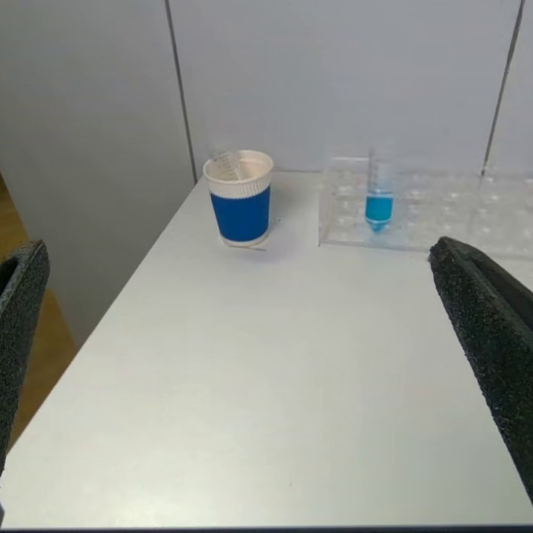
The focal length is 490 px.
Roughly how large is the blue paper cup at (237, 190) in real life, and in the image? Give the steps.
Physical size ~ 11.7 cm
Edges: (237, 151), (237, 246)
Apparent size = 246 - 151 = 95 px
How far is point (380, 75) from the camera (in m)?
0.604
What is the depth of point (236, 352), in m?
0.460
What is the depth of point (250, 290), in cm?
53.5
